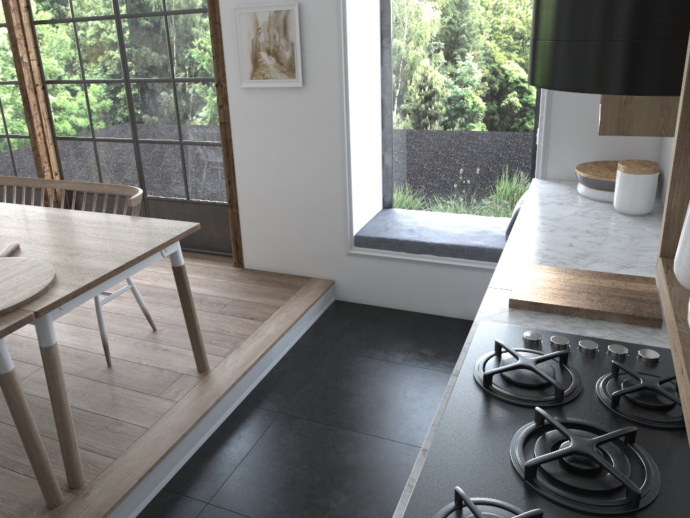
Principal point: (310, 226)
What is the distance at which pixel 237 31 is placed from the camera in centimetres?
358

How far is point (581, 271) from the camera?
193cm

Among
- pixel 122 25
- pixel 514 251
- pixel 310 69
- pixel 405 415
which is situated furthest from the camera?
pixel 122 25

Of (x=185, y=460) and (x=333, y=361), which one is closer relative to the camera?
(x=185, y=460)

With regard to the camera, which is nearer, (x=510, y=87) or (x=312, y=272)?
(x=510, y=87)

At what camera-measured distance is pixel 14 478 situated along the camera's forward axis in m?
2.29

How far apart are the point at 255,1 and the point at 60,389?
2.41 meters

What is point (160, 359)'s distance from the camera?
306 centimetres

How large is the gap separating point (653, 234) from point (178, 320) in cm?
244

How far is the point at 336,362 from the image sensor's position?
3.20 m

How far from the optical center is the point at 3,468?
7.70ft

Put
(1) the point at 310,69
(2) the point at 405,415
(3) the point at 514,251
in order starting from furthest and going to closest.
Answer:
1. (1) the point at 310,69
2. (2) the point at 405,415
3. (3) the point at 514,251

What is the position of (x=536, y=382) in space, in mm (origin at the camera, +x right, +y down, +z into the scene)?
(524, 358, 1378)

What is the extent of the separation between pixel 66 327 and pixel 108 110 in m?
1.73

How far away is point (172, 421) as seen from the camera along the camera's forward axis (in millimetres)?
2570

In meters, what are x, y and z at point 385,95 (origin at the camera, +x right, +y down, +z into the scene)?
(0.49, -0.87, 3.95)

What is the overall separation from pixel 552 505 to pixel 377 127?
311 centimetres

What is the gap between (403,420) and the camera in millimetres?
2707

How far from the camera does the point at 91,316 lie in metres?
3.57

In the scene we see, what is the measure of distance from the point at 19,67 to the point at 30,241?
7.94ft

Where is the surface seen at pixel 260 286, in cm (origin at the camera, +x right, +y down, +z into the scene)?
(-32, 39, 384)

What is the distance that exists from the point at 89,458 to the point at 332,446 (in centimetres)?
100

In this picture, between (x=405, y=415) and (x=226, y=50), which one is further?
(x=226, y=50)
